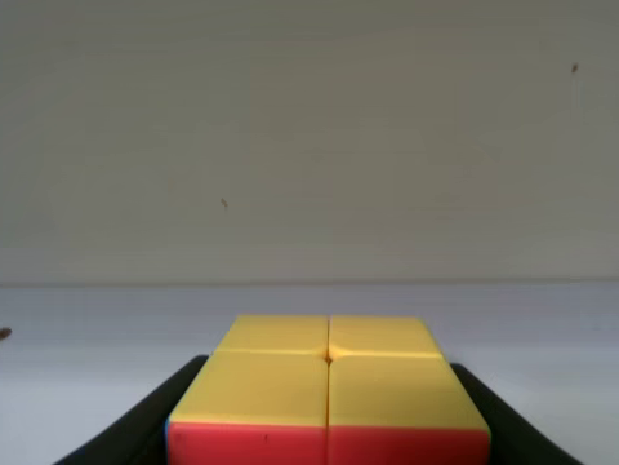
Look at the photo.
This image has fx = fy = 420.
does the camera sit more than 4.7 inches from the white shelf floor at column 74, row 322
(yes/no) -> Yes.
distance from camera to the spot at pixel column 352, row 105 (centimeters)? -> 18.4 centimeters.
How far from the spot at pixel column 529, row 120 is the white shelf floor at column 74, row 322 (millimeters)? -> 235 millimeters.
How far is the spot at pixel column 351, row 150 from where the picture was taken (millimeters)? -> 193 millimeters.
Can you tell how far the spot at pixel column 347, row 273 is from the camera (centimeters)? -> 22.5 centimeters.
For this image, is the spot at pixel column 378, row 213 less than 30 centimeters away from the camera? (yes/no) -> Yes.
